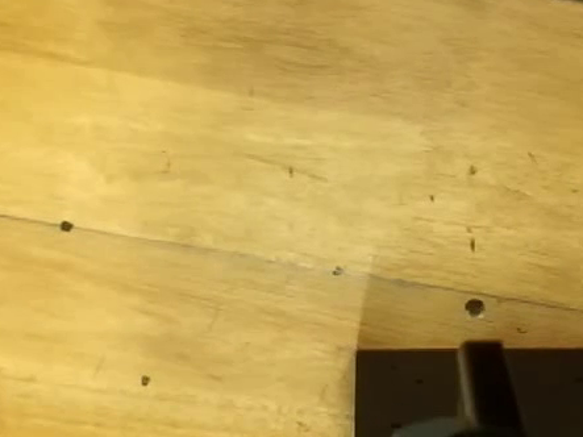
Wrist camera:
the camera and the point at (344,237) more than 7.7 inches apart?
Yes
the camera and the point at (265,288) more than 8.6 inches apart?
Yes
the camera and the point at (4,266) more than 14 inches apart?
Yes
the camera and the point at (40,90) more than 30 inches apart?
No
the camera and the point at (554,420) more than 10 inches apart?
Yes
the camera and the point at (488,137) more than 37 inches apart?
No
